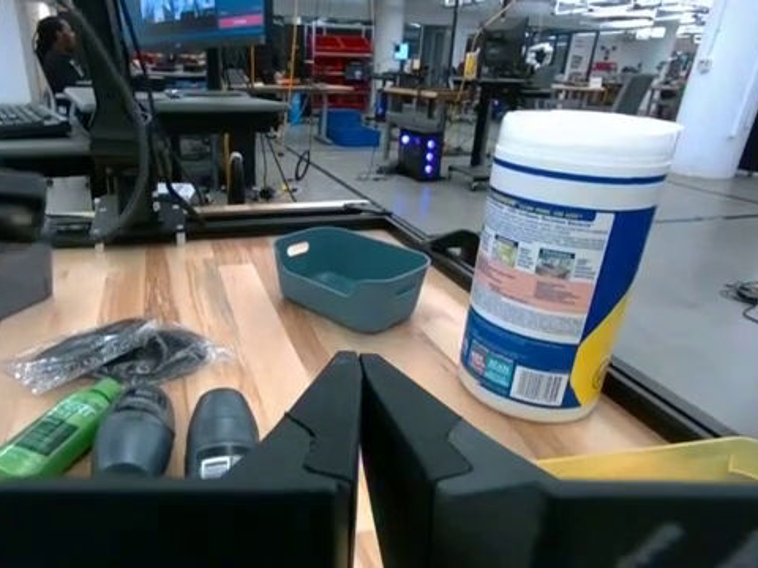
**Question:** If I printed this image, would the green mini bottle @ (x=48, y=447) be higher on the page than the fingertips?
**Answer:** No

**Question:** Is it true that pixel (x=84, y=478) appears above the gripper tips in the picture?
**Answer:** No

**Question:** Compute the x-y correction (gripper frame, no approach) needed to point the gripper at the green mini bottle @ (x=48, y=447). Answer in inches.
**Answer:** 6.6 in left / 5.5 in down

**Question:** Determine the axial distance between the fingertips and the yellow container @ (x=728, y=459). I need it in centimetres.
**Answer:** 12.0 cm

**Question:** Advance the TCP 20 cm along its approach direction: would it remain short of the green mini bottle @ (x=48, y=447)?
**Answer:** No

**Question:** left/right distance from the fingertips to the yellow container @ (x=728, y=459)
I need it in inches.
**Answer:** 8.1 in right

